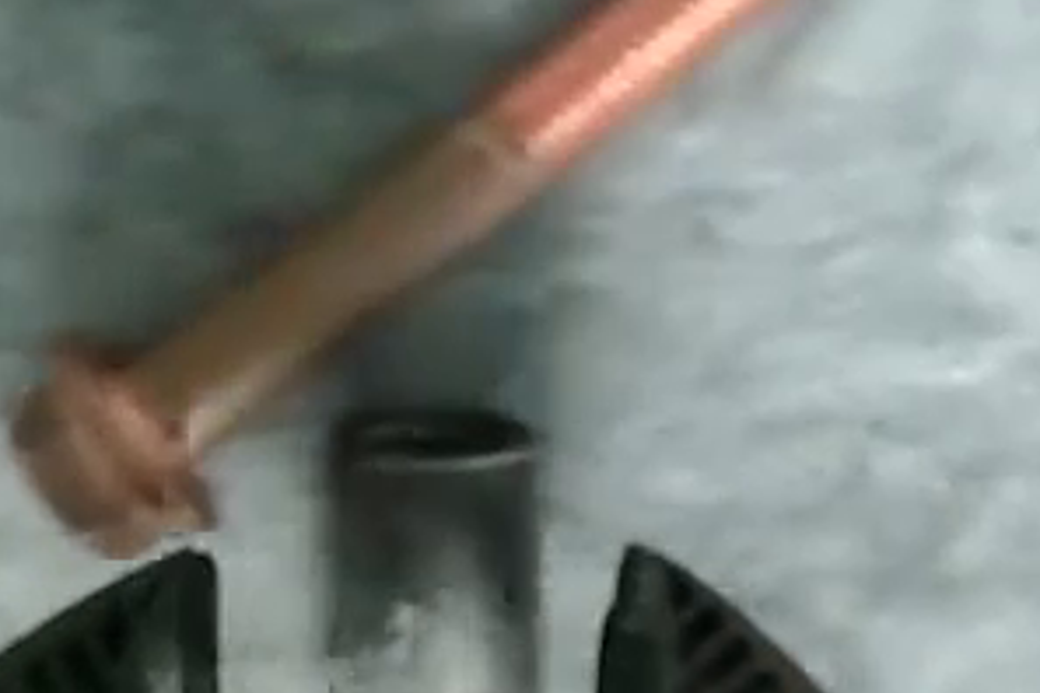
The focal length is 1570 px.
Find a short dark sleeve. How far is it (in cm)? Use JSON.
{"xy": [439, 673], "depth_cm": 12.5}
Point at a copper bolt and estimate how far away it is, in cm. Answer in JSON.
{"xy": [407, 225], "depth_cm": 12.3}
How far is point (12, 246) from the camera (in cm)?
13.3
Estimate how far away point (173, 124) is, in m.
0.131
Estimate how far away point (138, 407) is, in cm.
12.5
